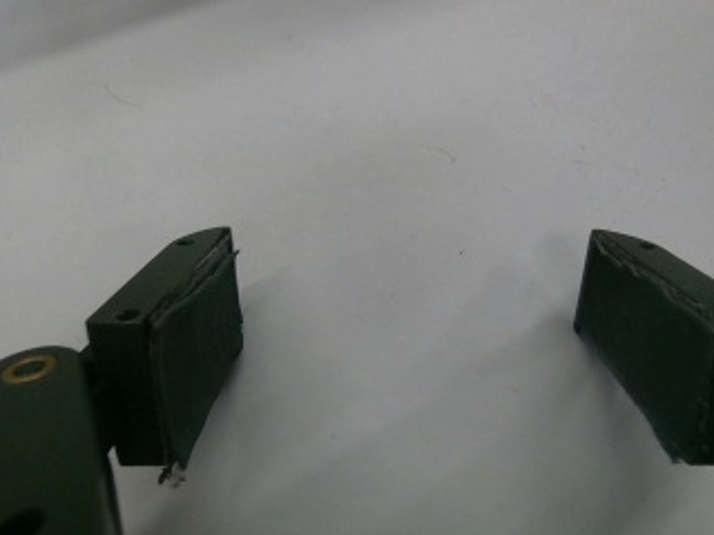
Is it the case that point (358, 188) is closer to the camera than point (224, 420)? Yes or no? no
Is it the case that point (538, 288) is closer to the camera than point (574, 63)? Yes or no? yes
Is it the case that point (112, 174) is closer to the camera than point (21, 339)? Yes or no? no
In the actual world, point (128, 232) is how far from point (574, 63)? 136 mm
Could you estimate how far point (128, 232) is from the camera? 120 mm
